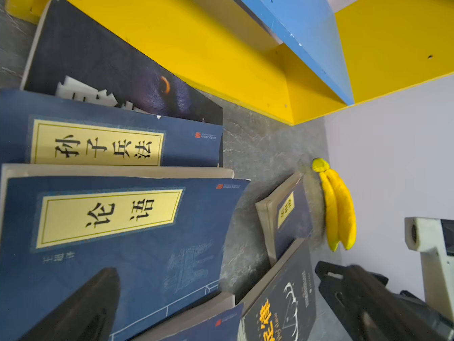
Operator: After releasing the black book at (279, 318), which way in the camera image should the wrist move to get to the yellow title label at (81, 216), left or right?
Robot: left
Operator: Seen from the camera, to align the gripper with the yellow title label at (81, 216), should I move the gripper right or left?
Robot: left
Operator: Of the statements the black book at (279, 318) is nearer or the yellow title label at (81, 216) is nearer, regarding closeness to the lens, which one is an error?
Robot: the black book is nearer
